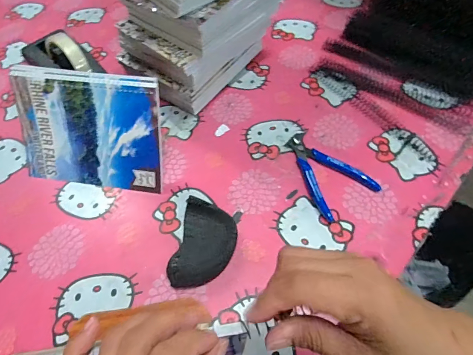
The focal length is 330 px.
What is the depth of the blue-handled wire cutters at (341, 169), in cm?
44.4
